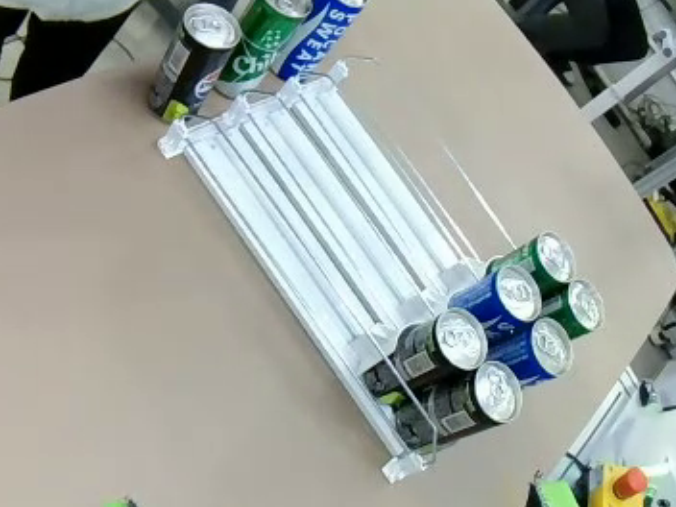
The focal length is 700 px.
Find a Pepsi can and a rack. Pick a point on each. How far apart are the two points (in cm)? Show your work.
Pepsi can: at (504, 298), depth ≈ 55.7 cm
Rack: at (342, 221), depth ≈ 68.4 cm
Difference across the image ≈ 14.6 cm
Depth difference = 68.4 - 55.7 = 12.7 cm
Straight-line distance = sqrt(difference across the image^2 + depth difference^2) = sqrt(14.6^2 + 12.7^2) = 19.4 cm
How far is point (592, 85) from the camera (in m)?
2.875
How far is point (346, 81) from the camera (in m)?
0.773
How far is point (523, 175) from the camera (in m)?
0.871
